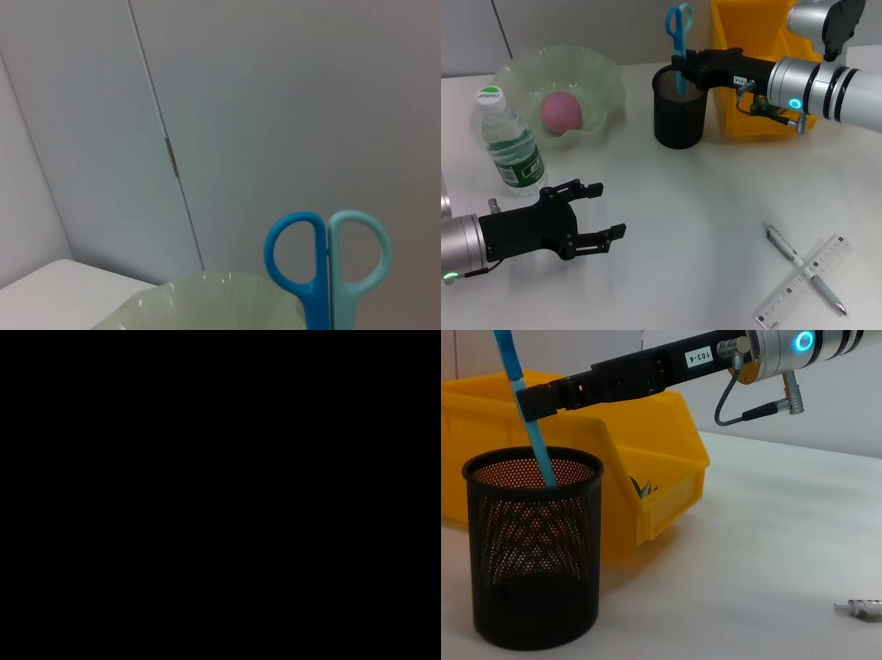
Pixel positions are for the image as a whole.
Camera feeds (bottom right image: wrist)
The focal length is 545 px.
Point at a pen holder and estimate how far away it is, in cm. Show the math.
Pixel: (533, 549)
Edge pixels: (470, 548), (599, 548)
Apparent size = 599 - 470 = 129 px
Real size ≈ 7.5 cm
Depth = focal length × real size / apparent size = 545 × 7.5 / 129 = 31.7 cm
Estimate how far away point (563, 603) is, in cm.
32.7
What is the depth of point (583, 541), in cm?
32.7
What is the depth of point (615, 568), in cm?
42.7
